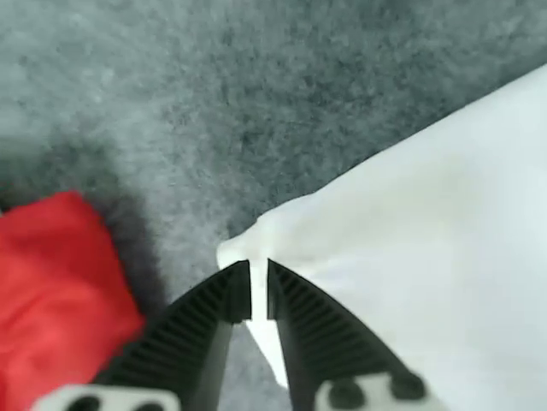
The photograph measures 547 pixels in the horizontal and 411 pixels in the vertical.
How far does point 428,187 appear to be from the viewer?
0.462 feet

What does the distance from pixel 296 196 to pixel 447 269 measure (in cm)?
6.3

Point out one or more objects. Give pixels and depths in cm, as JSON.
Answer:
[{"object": "white shirt", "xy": [427, 258], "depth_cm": 14.5}]

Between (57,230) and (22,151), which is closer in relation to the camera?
(57,230)

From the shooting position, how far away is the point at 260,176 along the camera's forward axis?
0.15m

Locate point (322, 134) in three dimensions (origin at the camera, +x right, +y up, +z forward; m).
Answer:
(0.018, 0.026, 0.141)

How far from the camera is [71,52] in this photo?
140 millimetres

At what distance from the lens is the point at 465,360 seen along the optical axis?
0.502 feet

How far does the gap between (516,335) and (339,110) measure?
0.11 m

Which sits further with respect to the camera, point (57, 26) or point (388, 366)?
point (57, 26)

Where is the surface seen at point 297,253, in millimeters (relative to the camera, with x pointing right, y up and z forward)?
(9, -17, 142)

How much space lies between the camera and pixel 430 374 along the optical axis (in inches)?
5.93

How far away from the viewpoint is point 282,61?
0.14 m

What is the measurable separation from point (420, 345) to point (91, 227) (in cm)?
12.7

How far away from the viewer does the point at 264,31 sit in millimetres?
134

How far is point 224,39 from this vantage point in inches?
5.33

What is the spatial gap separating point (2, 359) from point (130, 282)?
0.05 m

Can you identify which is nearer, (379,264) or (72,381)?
(72,381)
